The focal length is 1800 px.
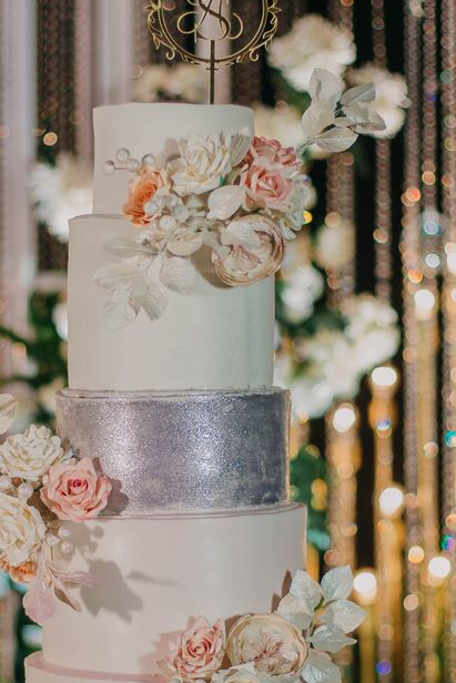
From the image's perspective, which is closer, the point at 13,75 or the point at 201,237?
the point at 201,237

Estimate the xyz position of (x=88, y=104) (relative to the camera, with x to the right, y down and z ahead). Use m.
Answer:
(-0.36, -0.61, 4.66)

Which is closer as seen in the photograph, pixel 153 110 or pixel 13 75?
pixel 153 110

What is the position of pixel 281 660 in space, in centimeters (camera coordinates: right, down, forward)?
(7, 44, 246)

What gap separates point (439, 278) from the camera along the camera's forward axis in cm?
488

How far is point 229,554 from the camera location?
8.40 ft

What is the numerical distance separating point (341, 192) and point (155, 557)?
2.47m

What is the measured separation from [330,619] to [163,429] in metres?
0.36

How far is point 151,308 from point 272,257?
0.19 meters

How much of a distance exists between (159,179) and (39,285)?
2.00m

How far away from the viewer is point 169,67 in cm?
447

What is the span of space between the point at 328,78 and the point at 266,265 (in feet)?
0.97

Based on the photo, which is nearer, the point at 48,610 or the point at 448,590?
the point at 48,610

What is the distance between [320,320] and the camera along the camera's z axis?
421cm

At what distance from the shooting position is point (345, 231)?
425 centimetres

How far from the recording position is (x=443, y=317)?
16.0ft

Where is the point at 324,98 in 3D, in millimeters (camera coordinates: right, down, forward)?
(140, -354, 2644)

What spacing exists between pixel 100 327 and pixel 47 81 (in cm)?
217

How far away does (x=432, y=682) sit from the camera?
16.1ft

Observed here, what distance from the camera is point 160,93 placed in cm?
441

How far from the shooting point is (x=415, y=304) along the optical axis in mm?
4837
